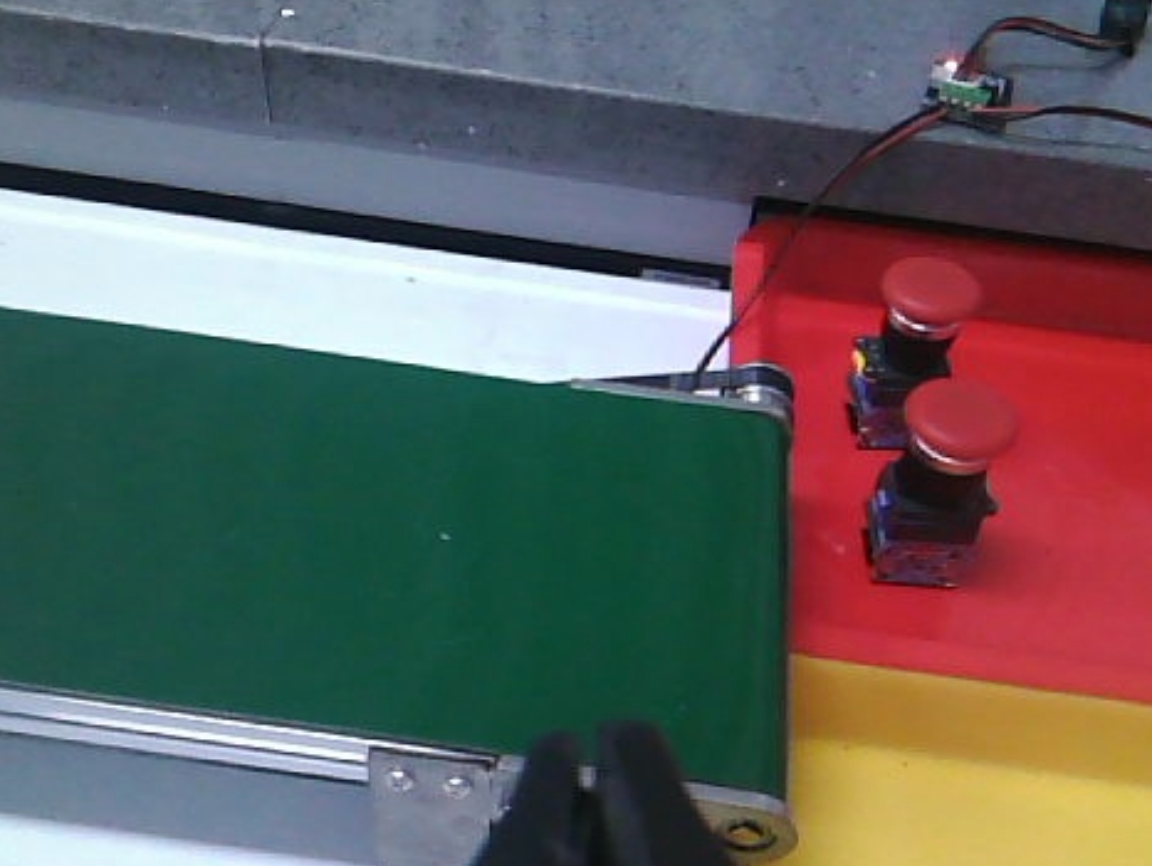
20 millimeters of clearance, enough for the round red button at (933, 293)? True or false? false
Tell me how far into the scene the round red button at (933, 293) sits, measured from the camera. Roughly is fine. Approximately 464 millimeters.
